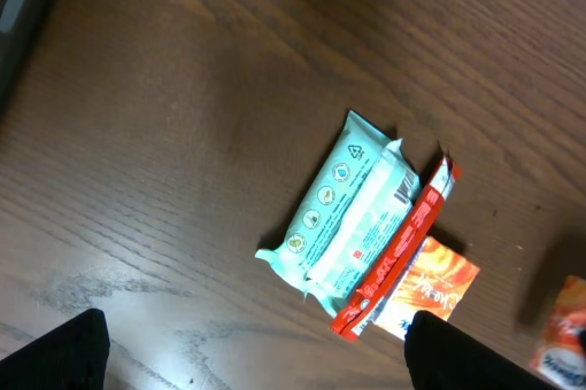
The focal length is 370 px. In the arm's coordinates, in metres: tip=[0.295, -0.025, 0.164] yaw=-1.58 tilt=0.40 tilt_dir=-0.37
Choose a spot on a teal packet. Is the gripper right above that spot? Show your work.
Teal packet: pixel (355, 208)
Where the gripper would land: (216, 225)
Offset right in the picture ≈ 0.093 m
Offset up in the picture ≈ 0.016 m
Picture right, in the arm's axes = (cos(yaw), sin(yaw)) = (cos(-1.58), sin(-1.58)) = (-0.009, -1.000)
Picture up, in the arm's axes = (-sin(yaw), cos(yaw)) = (1.000, -0.009)
Move = offset right × picture right + offset up × picture up = 0.093 × (-0.009, -1.000) + 0.016 × (1.000, -0.009) = (0.015, -0.093) m
Target = tip + move = (0.295, -0.025) + (0.015, -0.093) = (0.310, -0.118) m
Length of the move = √(0.015² + (-0.093)²) = 0.094 m
Lined up (within 0.02 m)? 0.094 ≥ 0.02, so no
